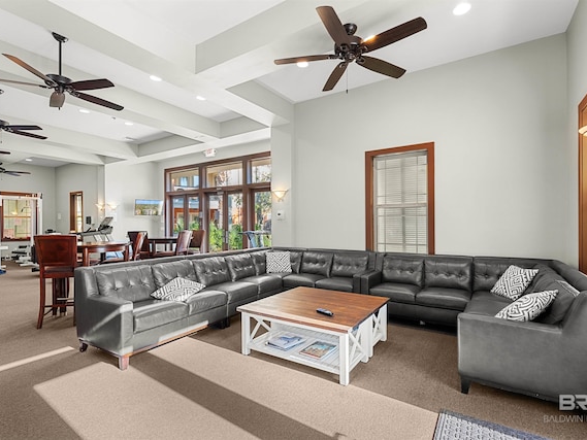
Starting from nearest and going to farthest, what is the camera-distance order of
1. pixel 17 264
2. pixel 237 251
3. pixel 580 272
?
pixel 580 272, pixel 237 251, pixel 17 264

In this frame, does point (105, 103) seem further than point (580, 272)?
Yes

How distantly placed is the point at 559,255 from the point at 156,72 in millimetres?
5567

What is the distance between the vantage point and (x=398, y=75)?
3.52 m

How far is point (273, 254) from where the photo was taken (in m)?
5.56

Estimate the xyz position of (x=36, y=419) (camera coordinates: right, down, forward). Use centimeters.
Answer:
(-174, 136, 220)

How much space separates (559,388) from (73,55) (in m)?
6.26

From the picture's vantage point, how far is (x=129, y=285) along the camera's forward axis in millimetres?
3608

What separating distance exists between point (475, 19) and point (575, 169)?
79.7 inches

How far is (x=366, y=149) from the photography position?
17.6ft

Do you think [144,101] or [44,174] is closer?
[144,101]

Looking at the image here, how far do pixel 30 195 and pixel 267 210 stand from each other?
975 cm

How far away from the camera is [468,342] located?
2.44 meters

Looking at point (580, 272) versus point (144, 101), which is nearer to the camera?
point (580, 272)

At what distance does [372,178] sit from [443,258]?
67.6 inches

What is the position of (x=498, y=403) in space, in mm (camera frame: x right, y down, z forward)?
(1504, 1344, 2323)

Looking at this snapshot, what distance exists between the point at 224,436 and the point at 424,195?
4209mm

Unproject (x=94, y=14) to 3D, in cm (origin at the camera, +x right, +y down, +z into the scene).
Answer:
(-192, -198, 312)

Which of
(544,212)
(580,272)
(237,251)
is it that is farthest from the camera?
(237,251)

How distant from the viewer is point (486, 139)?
435cm

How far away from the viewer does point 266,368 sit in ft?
9.59

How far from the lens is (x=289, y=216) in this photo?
620cm

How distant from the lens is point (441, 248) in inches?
186
